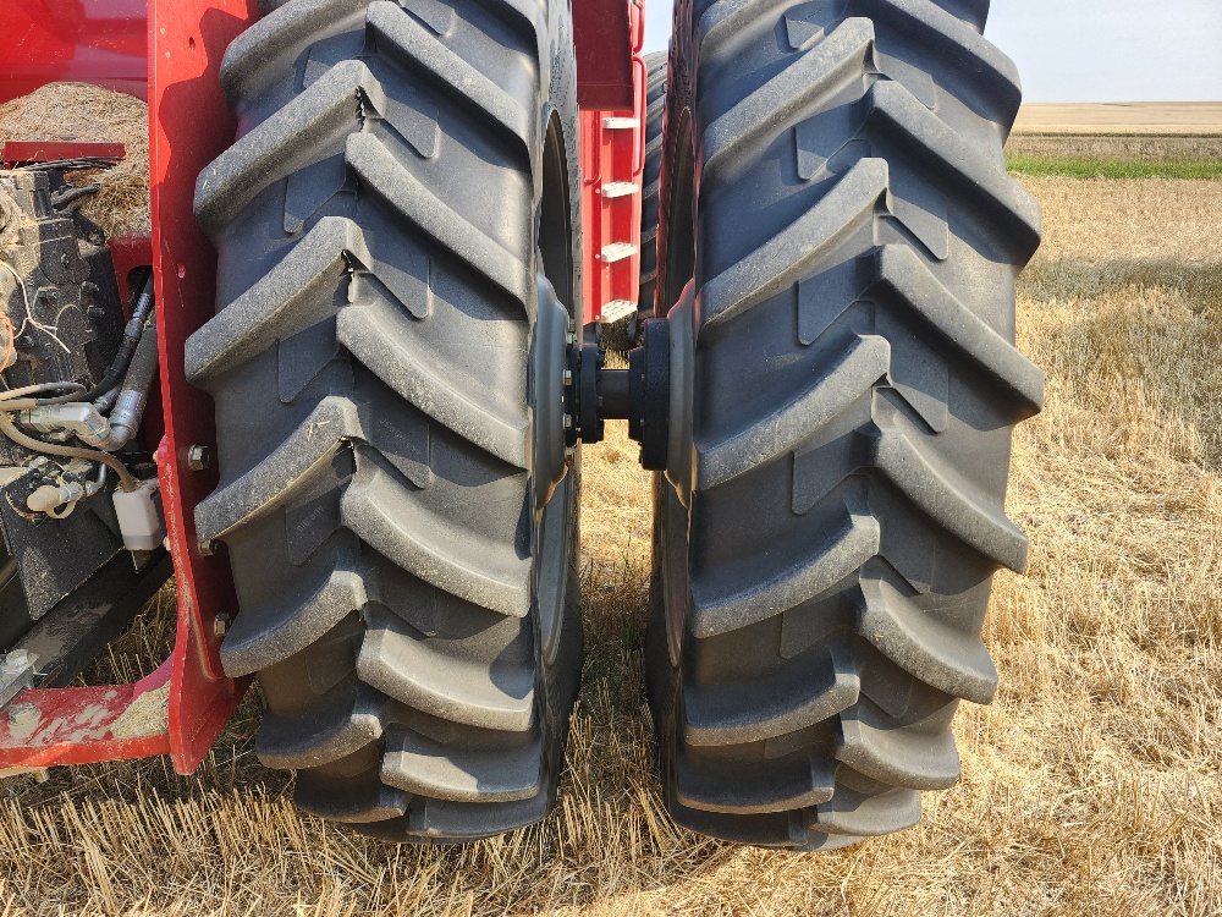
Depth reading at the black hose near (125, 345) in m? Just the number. 2.08
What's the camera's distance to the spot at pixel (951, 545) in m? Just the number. 1.83
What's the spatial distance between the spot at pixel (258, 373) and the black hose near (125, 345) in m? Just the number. 0.42
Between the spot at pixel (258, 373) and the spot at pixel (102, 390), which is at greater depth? spot at pixel (102, 390)
